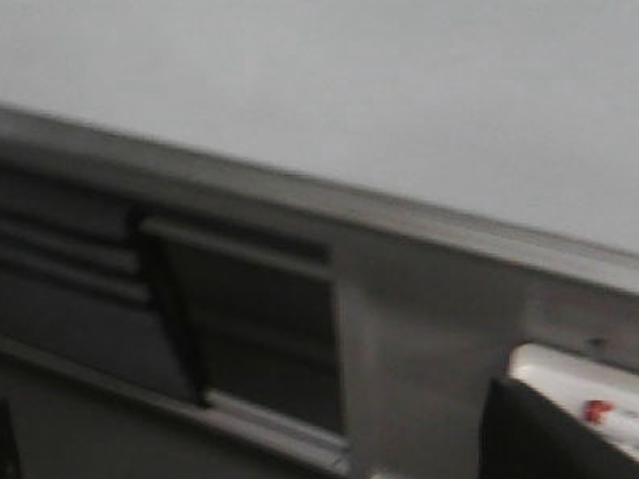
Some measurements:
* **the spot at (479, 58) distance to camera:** 0.331 metres
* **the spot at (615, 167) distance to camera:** 0.328 metres
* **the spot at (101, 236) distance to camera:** 0.536 metres
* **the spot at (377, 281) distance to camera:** 0.462 metres
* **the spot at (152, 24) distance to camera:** 0.377 metres
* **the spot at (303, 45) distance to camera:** 0.354 metres
